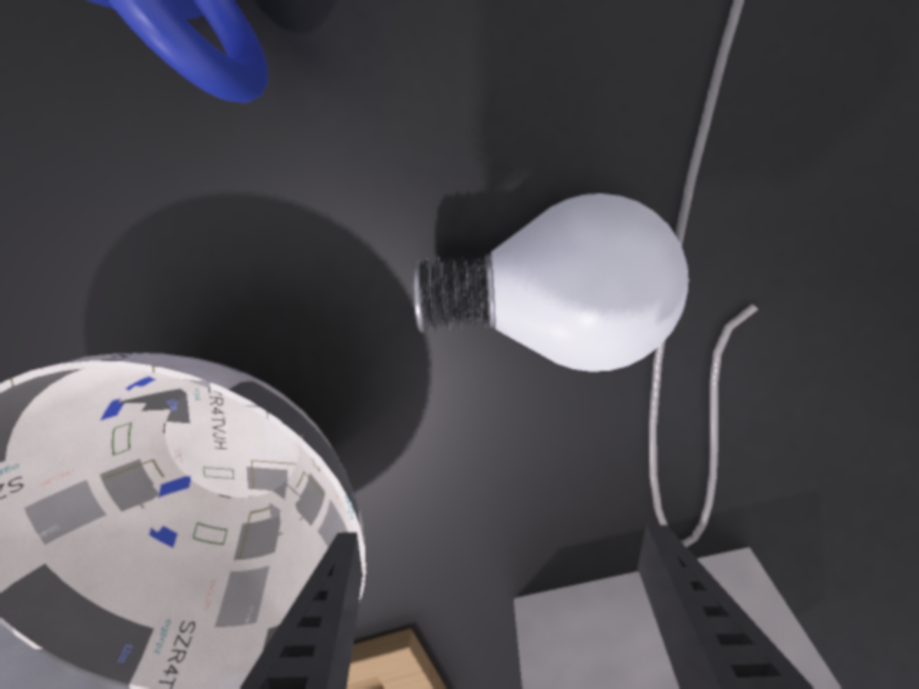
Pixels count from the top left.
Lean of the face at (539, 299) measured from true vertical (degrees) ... 56°
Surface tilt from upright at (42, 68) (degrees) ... 90°
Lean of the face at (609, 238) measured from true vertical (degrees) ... 47°
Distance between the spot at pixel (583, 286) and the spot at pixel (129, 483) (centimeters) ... 20.7 cm
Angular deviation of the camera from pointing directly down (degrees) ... 23°
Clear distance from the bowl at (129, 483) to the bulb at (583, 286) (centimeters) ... 4.8 cm
